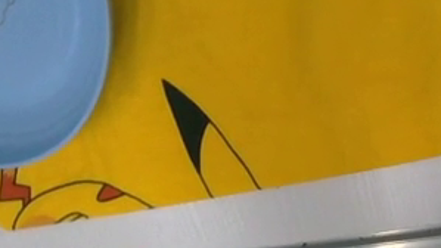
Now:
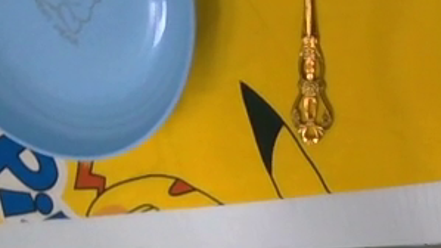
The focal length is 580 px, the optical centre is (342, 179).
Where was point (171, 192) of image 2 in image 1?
[100, 198]
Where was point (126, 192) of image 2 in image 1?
[52, 201]
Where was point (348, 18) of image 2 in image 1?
[266, 10]
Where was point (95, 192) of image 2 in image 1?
[20, 203]
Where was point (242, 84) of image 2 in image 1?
[165, 82]
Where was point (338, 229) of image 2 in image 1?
[271, 226]
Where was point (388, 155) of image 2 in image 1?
[316, 147]
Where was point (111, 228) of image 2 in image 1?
[39, 240]
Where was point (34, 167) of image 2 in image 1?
out of view
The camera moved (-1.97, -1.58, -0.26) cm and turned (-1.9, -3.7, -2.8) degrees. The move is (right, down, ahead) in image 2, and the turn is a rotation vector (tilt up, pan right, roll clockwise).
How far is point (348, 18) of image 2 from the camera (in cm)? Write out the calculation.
In image 1: (266, 10)
Lens distortion: small
Without the rotation = (266, 10) rotated by (1.9, 3.7, 2.8) degrees = (312, -13)
Parallax in x = 312 - 348 = -36 px
Pixels from centre = 312 - 342 = -30 px
Depth = (focal length * move right - pixels from centre * move ahead) / parallax = (580 * (-1.97) - (-30) * (-0.26)) / (-36) = (-1142.6 - 7.8) / (-36) = -1150.4 / (-36) = 32.0 cm
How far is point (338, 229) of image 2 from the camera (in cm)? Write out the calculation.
In image 1: (271, 226)
Lens distortion: small
Without the rotation = (271, 226) rotated by (1.9, 3.7, 2.8) degrees = (307, 204)
Parallax in x = 307 - 338 = -31 px
Pixels from centre = 307 - 342 = -35 px
Depth = (focal length * move right - pixels from centre * move ahead) / parallax = (580 * (-1.97) - (-35) * (-0.26)) / (-31) = (-1142.6 - 9.1) / (-31) = -1151.7 / (-31) = 37.2 cm
